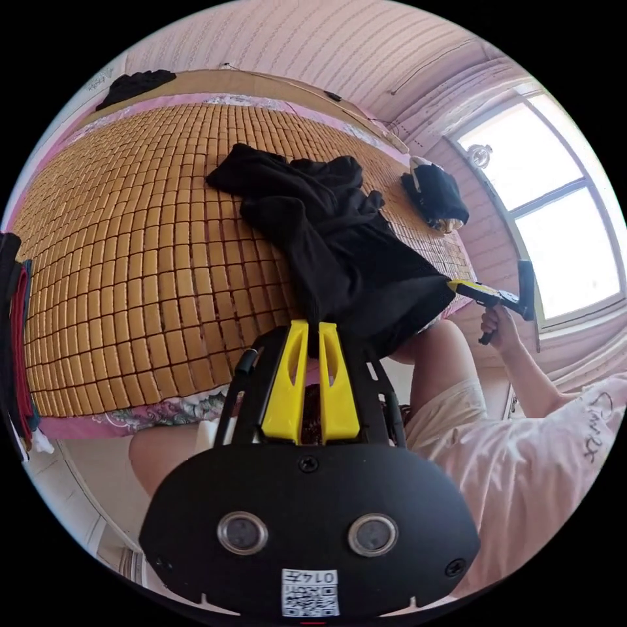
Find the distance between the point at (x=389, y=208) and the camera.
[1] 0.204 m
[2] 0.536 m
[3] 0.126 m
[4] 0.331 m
2

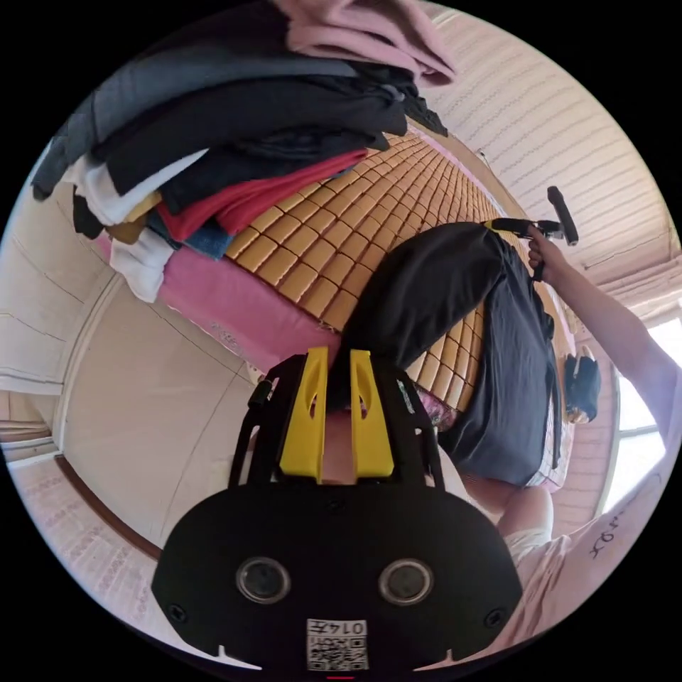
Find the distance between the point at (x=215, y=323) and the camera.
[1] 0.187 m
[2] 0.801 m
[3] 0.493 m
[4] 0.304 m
1

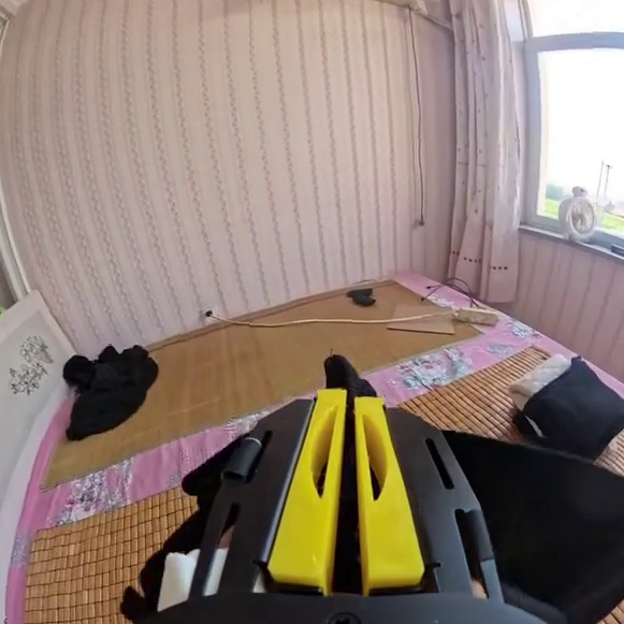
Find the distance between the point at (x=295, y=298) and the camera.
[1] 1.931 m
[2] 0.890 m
1

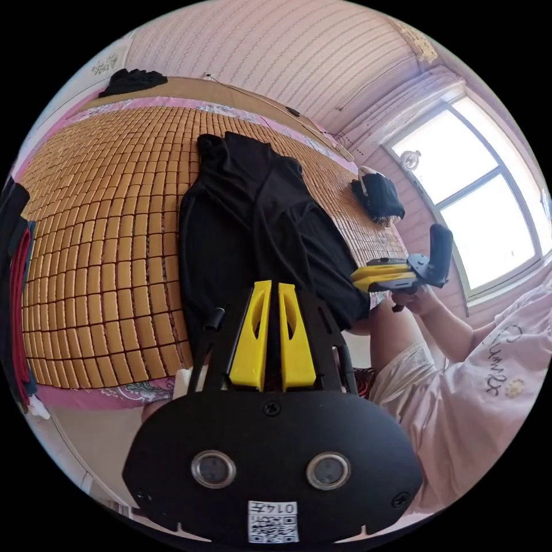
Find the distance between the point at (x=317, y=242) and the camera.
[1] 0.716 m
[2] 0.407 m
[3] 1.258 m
2

